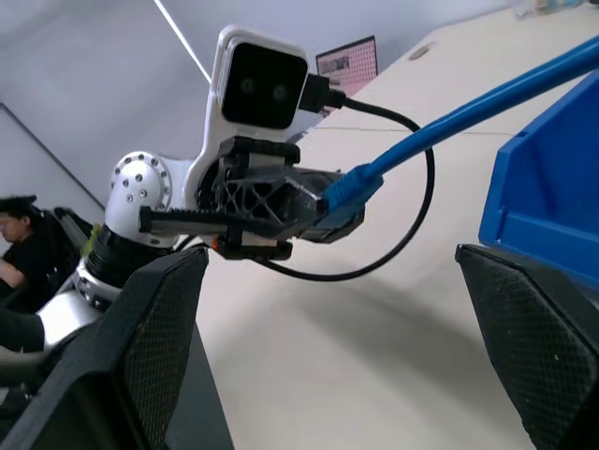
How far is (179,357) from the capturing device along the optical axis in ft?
0.258

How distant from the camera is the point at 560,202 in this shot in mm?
252

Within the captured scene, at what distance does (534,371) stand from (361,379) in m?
0.204

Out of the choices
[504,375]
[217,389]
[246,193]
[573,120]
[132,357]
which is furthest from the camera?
[217,389]

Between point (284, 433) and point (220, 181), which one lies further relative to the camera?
point (284, 433)

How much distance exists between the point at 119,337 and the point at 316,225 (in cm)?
7.1

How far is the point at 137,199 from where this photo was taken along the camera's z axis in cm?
25.9

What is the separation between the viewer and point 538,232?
214mm

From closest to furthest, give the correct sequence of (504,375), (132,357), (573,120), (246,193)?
(132,357) → (504,375) → (246,193) → (573,120)

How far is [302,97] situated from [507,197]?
144 millimetres

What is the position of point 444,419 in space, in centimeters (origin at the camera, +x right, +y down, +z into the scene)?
(8.5, 11.1, 20.8)

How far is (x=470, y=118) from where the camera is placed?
79 millimetres

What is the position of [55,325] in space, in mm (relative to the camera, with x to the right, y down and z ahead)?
(-180, 76, 275)

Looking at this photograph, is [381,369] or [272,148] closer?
[272,148]

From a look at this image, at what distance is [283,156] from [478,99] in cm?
11.9

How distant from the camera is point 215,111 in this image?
19.0 cm

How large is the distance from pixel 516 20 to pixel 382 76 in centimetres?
24.4

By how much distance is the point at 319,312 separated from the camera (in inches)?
12.86

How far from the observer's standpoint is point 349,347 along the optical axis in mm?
282

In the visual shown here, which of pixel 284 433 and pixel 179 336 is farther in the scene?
pixel 284 433

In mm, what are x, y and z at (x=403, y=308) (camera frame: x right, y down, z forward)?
(83, 64, 281)

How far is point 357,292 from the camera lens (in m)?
0.319

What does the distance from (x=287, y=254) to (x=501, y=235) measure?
14.3 cm
